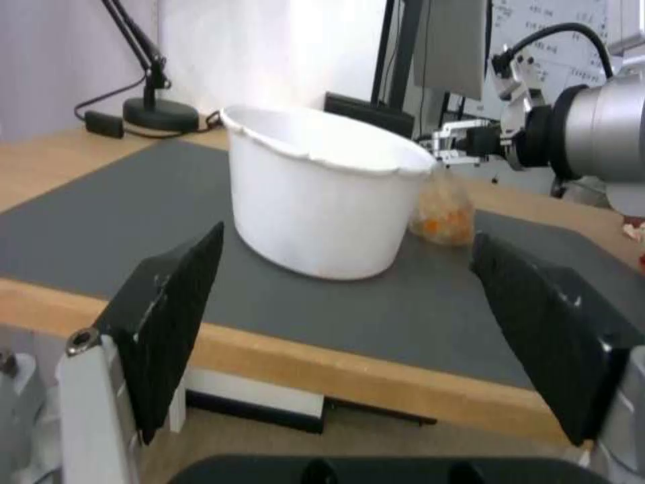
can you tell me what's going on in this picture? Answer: a white tub sits on a dark grey surface on a table, with a clear bag holding something orange behind it, another robot arm at the right and black gripper fingers in the foreground.
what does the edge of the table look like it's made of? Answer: it looks like it's made of light-coloured wood.
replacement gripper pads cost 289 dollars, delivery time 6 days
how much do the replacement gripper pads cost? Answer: 289 dollars
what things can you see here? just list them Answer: white tub, table, dark grey mat, clear bag, lamp base, robot arm, gripper fingers
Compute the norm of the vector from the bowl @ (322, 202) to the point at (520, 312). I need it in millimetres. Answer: 198 mm
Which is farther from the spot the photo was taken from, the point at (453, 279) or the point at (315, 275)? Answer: The point at (453, 279)
